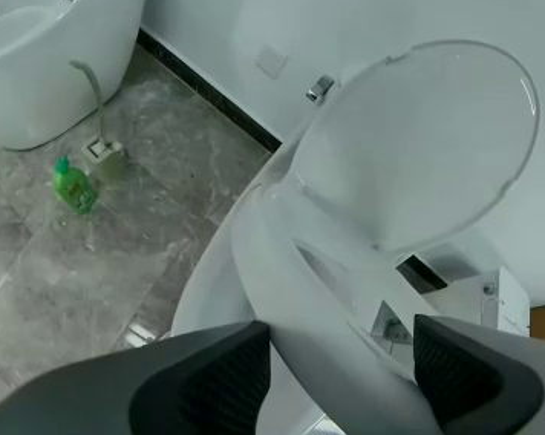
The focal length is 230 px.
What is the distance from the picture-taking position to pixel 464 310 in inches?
23.73

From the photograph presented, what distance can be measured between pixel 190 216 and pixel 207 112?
1.469 feet

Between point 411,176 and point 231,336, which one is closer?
point 231,336

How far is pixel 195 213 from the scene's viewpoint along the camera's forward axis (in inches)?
30.98

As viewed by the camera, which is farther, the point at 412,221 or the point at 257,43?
the point at 257,43

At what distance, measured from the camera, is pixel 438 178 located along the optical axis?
1.030 feet

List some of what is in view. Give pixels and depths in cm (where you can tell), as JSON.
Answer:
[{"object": "toilet seat", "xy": [322, 308]}, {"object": "lid", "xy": [423, 147], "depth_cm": 29.7}]

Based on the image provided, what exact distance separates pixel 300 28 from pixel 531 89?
57.7 centimetres

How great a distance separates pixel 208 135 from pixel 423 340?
37.51 inches

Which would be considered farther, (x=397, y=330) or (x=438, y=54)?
(x=397, y=330)

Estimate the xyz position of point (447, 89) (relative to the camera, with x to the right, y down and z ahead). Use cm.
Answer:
(22.7, -17.7, 22.6)

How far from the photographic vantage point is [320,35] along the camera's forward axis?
512mm

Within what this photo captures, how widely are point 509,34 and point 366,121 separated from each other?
424mm

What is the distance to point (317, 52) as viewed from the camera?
55.3 cm

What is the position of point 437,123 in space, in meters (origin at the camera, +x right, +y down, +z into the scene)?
(0.232, -0.139, 0.262)

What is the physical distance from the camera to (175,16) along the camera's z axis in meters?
0.709

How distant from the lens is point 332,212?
454 mm

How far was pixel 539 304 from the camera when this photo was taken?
67.4 centimetres
